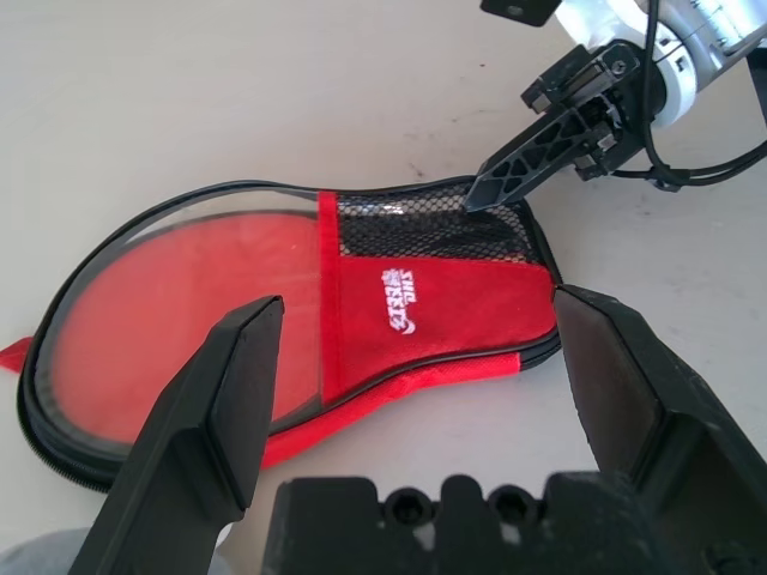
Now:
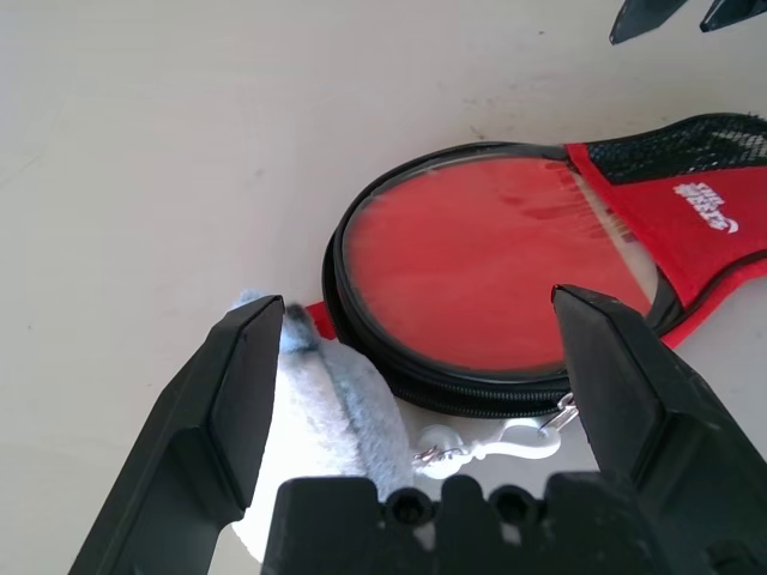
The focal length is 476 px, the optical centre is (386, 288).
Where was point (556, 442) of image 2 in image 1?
hidden
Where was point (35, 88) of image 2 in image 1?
out of view
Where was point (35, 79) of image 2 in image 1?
out of view
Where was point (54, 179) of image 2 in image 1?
out of view
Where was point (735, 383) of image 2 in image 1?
hidden
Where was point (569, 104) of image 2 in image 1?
hidden
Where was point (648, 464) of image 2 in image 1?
on the gripper
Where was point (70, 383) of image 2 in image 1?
out of view
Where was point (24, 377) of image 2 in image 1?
out of view
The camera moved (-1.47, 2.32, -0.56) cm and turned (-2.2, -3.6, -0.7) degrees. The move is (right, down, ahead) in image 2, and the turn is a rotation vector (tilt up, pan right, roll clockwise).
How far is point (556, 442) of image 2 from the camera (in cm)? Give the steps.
In image 1: hidden, so can't triangulate
Depth by eye ≈ 21.4 cm
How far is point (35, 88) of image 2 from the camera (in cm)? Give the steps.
In image 1: out of view, so can't triangulate
Depth by eye ≈ 51.1 cm
